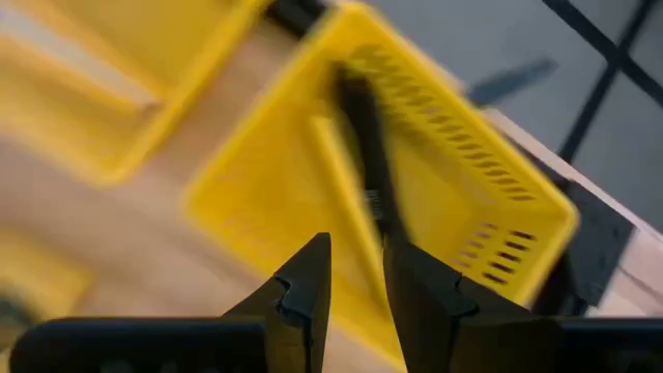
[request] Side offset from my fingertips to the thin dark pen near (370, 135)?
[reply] Roughly 1.0 cm to the right.
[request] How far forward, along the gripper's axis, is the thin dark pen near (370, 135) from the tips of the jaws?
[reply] Still 8.1 cm.
